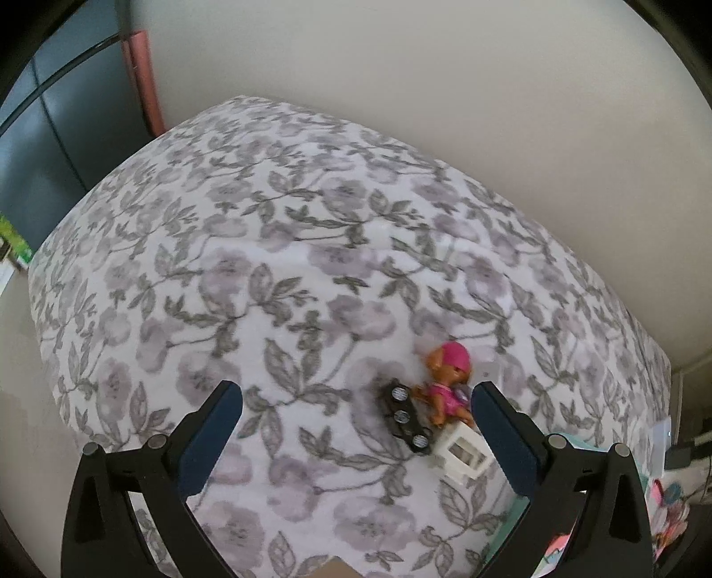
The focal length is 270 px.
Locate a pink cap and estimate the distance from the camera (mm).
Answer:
(453,355), 224 mm

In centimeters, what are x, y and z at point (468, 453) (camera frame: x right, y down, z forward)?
(10.2, 13.2, 20.4)

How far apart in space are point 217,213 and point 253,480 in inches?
12.59

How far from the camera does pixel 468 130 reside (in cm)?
36.2

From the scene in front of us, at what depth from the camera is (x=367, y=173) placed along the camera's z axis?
14.76 inches

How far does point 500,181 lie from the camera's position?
39.0 centimetres

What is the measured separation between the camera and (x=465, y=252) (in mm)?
317

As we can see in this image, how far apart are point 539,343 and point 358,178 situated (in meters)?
0.330

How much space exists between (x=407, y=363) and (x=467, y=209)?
0.826ft

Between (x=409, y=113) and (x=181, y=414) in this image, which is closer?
(x=181, y=414)

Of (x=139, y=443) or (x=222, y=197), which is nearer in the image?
(x=139, y=443)

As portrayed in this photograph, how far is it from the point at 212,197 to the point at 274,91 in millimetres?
407

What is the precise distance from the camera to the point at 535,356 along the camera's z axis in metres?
0.265

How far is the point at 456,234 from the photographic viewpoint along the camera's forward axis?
1.097 feet

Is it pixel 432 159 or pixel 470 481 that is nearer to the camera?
pixel 470 481

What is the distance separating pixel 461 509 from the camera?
0.191 m

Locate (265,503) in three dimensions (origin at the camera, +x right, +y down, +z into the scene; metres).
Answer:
(-0.077, 0.172, 0.183)

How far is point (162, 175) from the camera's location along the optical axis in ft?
1.170
